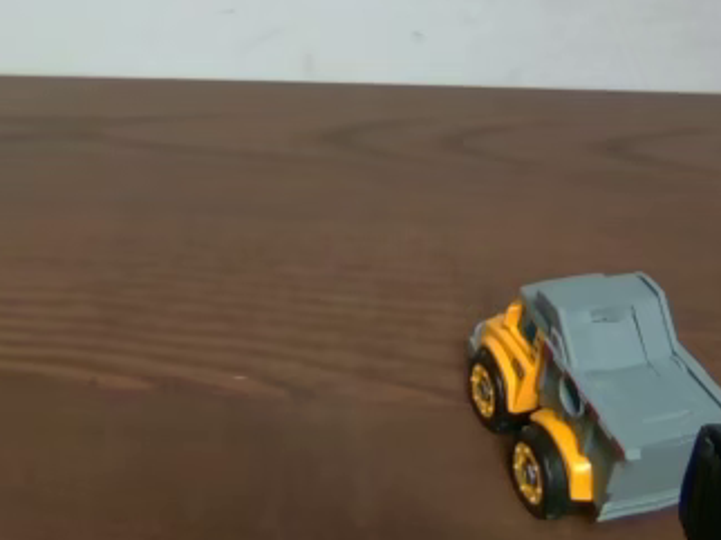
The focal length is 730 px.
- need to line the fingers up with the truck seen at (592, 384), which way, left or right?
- right
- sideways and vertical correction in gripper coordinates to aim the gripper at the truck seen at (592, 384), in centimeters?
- right 9.1 centimeters and down 9.0 centimeters
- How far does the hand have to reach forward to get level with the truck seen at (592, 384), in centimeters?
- 12.5 centimeters
